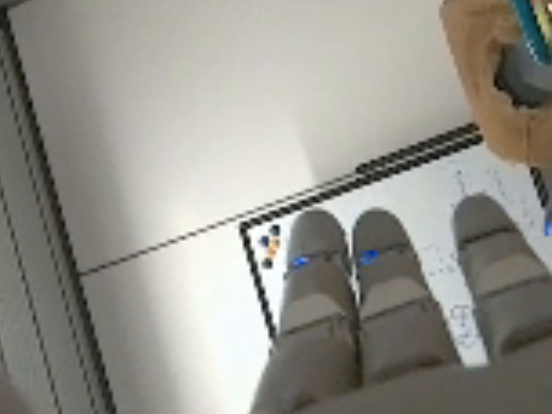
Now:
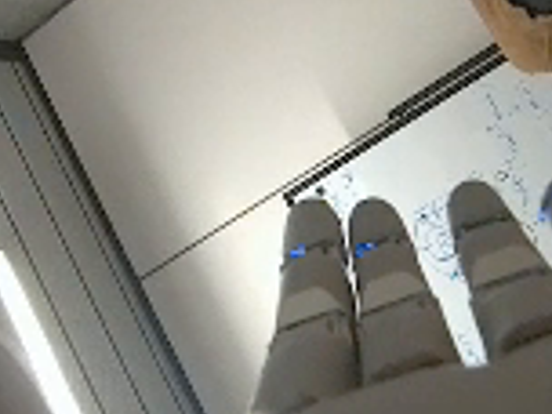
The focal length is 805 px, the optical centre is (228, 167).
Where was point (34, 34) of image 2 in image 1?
[20, 6]
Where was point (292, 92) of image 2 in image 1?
[267, 125]
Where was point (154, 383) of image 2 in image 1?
[74, 384]
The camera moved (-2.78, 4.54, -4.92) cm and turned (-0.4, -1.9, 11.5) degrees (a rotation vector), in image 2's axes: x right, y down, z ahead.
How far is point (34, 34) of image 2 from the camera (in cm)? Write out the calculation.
Match in image 1: (20, 6)
Lens distortion: small, but non-square pixels can throw off triangulation
Depth ≈ 281.1 cm
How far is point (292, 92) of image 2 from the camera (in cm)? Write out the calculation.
Match in image 1: (267, 125)
Lens distortion: small, but non-square pixels can throw off triangulation
Depth ≈ 248.3 cm
